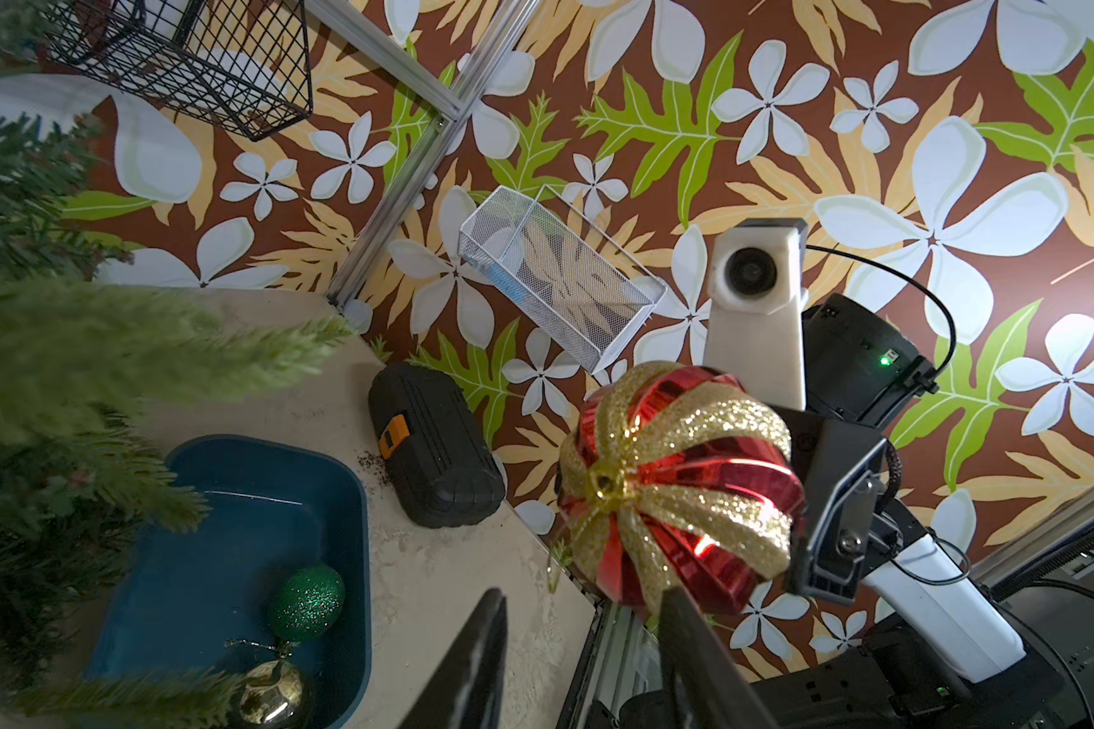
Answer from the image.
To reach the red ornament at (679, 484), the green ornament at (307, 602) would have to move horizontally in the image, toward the right.
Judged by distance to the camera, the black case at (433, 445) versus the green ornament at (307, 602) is farther.
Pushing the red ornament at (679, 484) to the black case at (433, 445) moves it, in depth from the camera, farther
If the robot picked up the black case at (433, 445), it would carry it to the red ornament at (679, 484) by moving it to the right in the frame.
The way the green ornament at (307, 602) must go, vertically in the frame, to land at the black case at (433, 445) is up.
